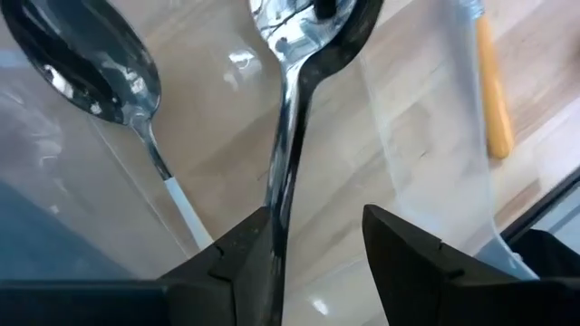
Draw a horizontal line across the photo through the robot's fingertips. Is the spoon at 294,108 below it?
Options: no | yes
no
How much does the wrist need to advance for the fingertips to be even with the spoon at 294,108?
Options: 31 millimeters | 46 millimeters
31 millimeters
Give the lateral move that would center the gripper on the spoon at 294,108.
9 millimeters to the left.
